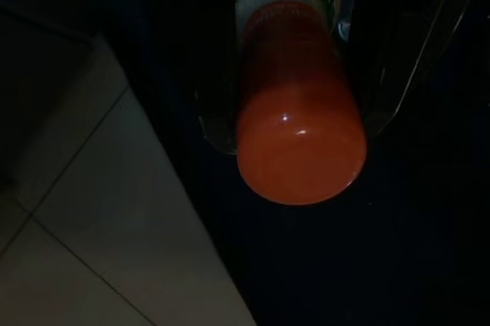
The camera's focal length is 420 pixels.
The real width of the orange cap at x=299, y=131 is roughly 2 centimeters.
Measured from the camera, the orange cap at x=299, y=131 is 7 centimeters away.
